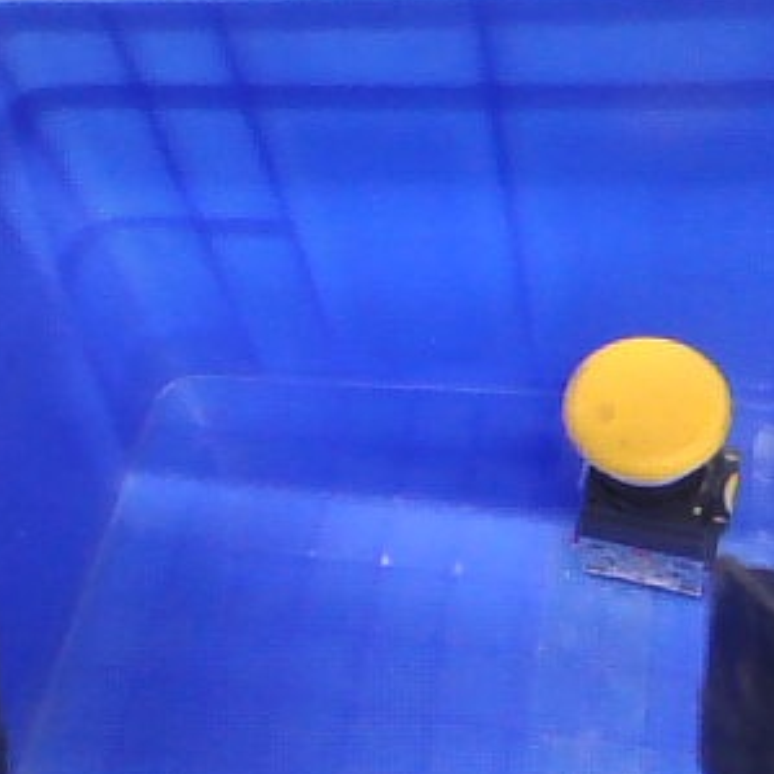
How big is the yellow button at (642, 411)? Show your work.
True size ≈ 3.7 cm
Edges: (565, 411), (731, 411)
Apparent size = 731 - 565 = 166 px
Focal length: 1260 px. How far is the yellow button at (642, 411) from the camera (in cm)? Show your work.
Distance from the camera = focal length · true size / apparent size = 1260 · 3.7 / 166 = 28.1 cm
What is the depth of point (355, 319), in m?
0.38
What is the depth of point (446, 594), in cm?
35.5
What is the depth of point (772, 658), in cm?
9.9
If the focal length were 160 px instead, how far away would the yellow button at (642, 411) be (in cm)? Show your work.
Distance from the camera = focal length · true size / apparent size = 160 · 3.7 / 166 = 3.6 cm
